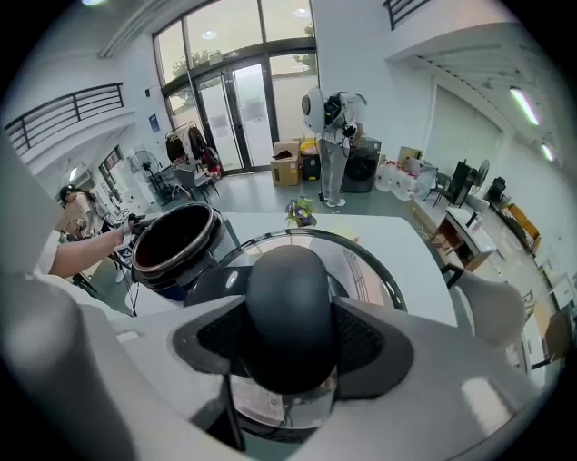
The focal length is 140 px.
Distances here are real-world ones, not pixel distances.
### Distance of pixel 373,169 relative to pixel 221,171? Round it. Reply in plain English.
About 3.5 metres apart.

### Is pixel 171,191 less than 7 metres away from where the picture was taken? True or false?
true

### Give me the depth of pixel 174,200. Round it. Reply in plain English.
2.9 metres, roughly.

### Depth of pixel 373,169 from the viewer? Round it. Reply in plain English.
I'd say 1.8 metres.

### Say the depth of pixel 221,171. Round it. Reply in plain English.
The depth is 3.3 metres.

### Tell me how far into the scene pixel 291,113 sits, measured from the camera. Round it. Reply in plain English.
It's 2.3 metres away.

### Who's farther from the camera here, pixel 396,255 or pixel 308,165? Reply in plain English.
Pixel 308,165, it's more distant.

